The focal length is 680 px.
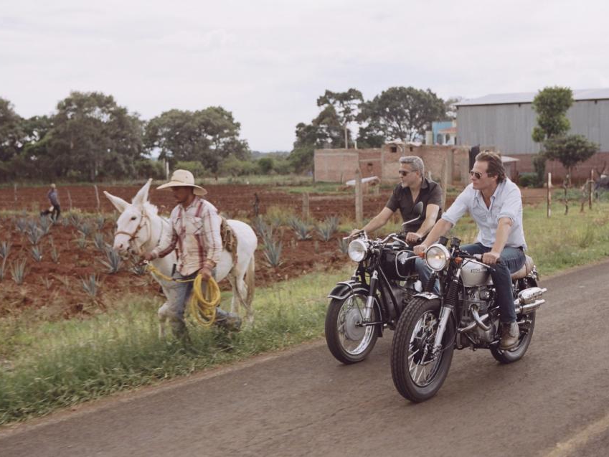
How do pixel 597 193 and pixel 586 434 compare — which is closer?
pixel 586 434

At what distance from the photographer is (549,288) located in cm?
1021

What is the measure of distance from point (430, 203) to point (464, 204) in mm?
1117

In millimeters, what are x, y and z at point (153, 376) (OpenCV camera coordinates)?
(-1371, 1345, 6179)

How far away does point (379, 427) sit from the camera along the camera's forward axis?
4.96 metres

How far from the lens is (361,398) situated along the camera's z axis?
560 centimetres

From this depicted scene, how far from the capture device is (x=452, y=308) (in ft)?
18.4

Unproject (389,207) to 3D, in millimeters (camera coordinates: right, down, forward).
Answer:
(920, -224, 7377)

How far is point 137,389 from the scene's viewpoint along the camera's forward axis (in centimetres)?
593

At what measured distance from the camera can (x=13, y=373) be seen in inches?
231

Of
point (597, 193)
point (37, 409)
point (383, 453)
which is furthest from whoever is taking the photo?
point (597, 193)

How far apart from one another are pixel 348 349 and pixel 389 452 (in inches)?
82.9

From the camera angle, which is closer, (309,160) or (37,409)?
(37,409)

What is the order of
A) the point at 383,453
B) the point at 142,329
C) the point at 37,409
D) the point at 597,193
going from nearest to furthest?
the point at 383,453, the point at 37,409, the point at 142,329, the point at 597,193

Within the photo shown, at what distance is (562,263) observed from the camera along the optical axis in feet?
41.1

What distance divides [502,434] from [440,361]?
971mm

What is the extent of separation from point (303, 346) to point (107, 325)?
220 centimetres

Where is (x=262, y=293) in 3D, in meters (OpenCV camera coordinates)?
(-0.69, 1.08, 11.36)

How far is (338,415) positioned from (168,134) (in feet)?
219

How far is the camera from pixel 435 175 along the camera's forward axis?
41.0 m

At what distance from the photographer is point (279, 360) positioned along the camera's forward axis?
6797mm

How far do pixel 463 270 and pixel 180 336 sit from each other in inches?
112

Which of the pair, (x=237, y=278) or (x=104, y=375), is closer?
(x=104, y=375)
